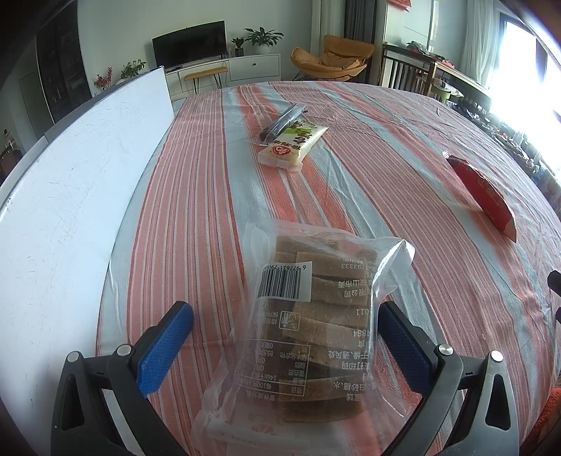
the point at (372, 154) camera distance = 20cm
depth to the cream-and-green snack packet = 18cm
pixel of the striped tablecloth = (196, 196)
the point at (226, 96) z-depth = 33cm
